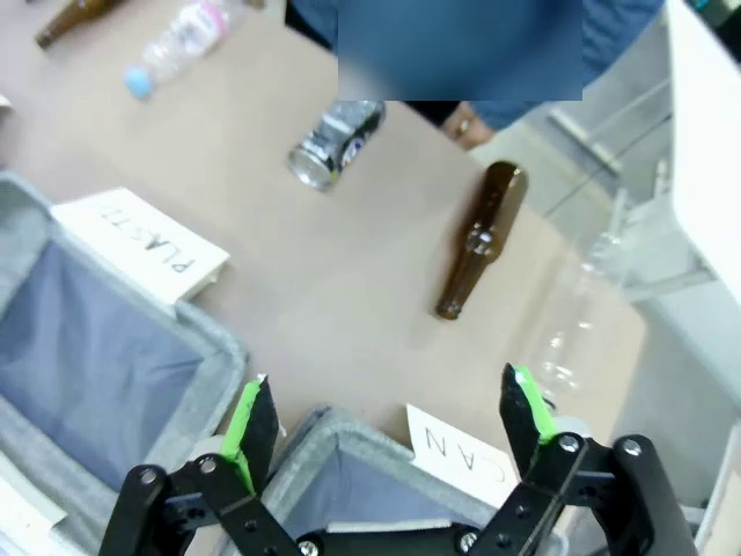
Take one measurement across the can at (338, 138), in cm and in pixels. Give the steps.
Real span ≈ 5.2 cm
Edge pixels: (319, 121), (356, 153)
Span in pixels = √((356 - 319)² + (153 - 121)²) = 49 px
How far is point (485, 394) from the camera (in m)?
0.443
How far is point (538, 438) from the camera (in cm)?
10.4
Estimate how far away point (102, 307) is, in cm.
34.0
